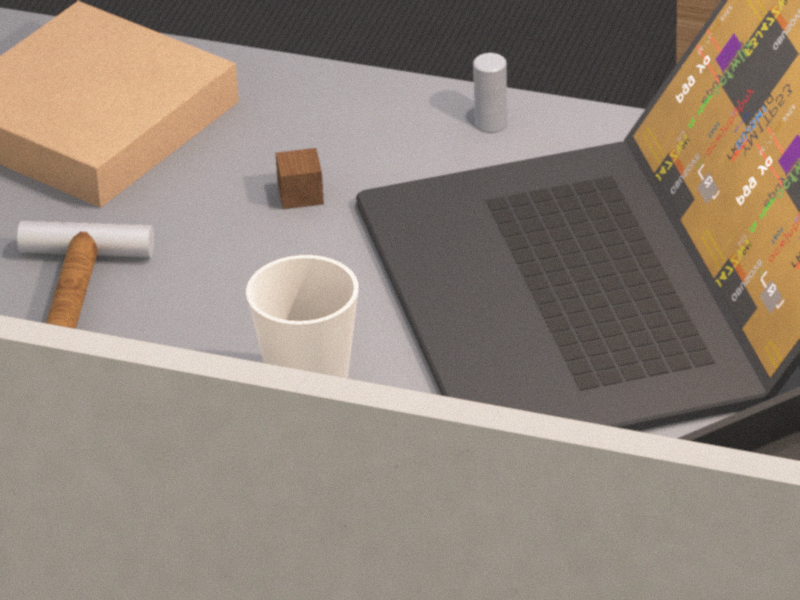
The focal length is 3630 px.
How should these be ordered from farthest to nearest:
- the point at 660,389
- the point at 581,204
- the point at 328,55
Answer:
the point at 328,55, the point at 581,204, the point at 660,389

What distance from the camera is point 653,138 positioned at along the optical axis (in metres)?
3.058

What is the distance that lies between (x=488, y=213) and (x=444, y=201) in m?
0.041

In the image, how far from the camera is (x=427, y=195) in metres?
3.043

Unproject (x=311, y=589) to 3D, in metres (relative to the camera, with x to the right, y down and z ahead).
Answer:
(-0.053, 0.175, 2.189)

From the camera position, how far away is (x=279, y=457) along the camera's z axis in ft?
6.992

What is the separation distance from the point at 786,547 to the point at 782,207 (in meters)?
0.861

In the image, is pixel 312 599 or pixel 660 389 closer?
pixel 312 599

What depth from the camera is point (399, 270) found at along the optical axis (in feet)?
9.718

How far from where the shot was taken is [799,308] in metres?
2.818

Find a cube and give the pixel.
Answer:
(299,178)

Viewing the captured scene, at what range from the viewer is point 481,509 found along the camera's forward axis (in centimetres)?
210.4

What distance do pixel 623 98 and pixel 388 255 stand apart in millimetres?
1882

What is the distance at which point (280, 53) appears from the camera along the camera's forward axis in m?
3.240

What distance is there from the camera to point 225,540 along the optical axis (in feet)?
7.177

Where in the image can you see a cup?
(305, 313)

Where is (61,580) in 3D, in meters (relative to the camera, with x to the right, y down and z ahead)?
(-0.211, 0.174, 2.256)

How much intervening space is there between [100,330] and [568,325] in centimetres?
37.9
